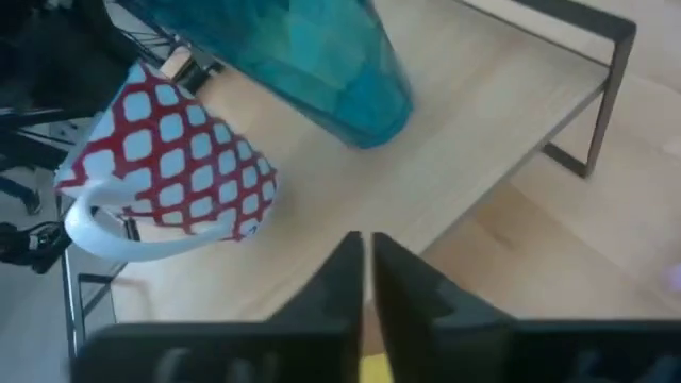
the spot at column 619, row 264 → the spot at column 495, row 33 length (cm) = 20.8
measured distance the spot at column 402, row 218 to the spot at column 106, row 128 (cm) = 16.4
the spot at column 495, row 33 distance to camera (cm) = 23.1
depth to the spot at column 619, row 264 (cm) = 27.4
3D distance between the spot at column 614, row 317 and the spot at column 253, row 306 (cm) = 27.6
